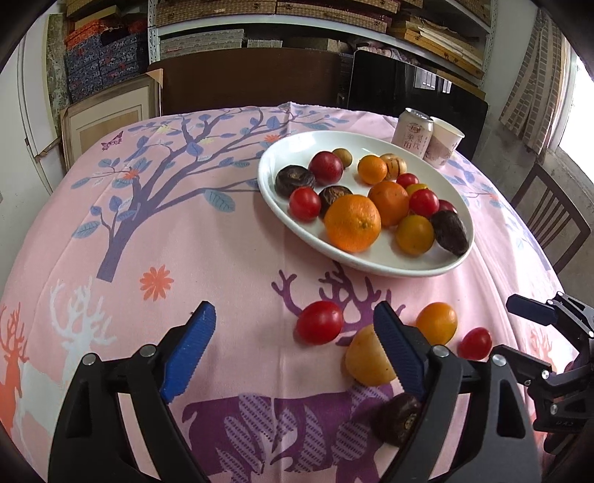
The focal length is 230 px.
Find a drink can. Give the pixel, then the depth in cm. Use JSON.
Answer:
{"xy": [413, 127], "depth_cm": 29.8}

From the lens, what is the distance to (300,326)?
0.452 feet

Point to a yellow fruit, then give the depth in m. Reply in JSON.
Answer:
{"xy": [367, 356], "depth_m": 0.118}

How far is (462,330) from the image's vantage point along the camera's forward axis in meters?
0.156

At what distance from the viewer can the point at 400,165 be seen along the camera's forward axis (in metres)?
0.255

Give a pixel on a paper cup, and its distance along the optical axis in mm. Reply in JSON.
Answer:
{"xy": [443, 140], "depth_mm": 305}

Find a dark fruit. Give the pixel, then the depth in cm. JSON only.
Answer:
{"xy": [397, 419], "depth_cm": 9.9}

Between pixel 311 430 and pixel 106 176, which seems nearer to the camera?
pixel 311 430

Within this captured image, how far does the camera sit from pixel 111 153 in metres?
0.300

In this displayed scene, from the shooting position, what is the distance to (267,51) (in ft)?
2.358

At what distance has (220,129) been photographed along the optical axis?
354 mm

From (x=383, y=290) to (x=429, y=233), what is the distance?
66 millimetres

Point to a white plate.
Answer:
[271,185]

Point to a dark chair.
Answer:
(553, 219)

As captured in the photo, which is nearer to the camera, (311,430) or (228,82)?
(311,430)

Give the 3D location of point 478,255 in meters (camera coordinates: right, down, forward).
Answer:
(0.231, 0.013, 0.218)

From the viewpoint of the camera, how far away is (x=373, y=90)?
823 mm

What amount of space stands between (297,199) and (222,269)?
8.7 centimetres

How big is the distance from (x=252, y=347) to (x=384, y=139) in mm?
431

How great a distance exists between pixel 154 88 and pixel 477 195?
3.831ft

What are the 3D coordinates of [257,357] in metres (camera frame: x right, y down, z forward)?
(-0.025, 0.075, 0.138)

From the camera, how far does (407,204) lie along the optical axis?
198 mm

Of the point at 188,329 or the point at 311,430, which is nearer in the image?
the point at 188,329
